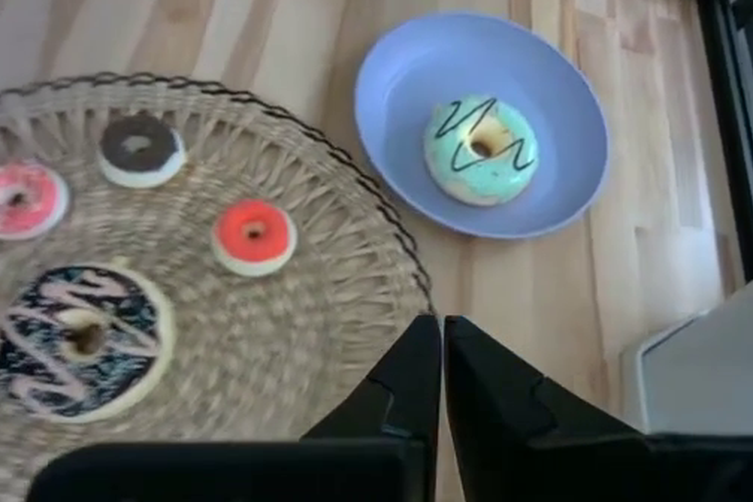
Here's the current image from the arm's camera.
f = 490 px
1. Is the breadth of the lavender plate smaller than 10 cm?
No.
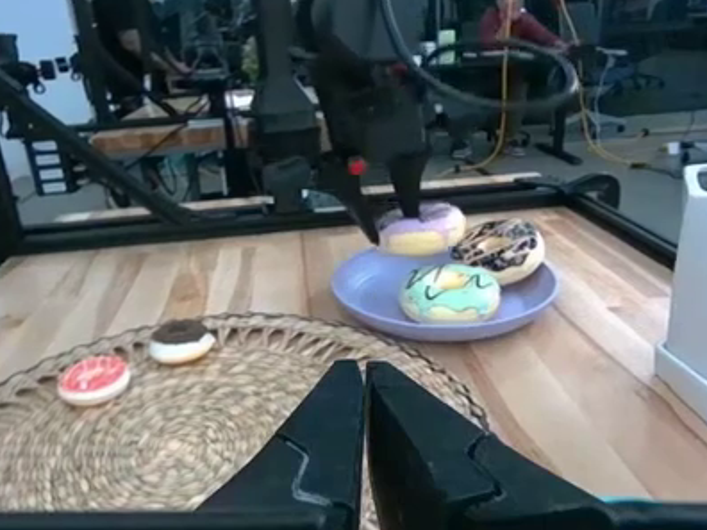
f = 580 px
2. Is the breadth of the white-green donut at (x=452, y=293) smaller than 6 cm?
No.
